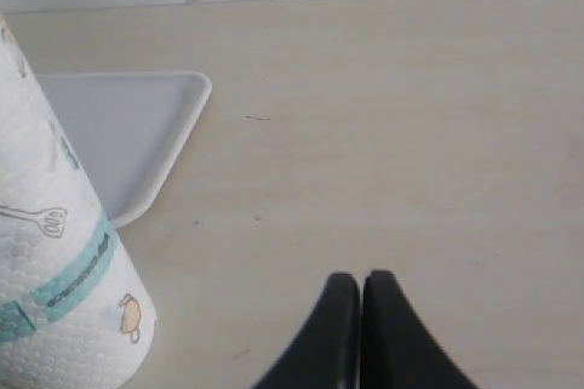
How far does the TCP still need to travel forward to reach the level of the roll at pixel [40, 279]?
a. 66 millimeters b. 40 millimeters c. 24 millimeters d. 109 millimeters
d
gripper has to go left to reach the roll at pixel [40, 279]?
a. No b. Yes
b
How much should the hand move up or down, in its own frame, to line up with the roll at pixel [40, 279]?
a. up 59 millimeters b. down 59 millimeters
b
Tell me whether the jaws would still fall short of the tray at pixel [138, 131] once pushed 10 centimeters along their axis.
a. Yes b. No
a
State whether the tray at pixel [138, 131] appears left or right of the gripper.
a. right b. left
b
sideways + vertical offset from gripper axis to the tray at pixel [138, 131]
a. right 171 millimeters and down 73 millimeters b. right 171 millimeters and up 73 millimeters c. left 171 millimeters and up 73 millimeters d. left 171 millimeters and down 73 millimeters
d
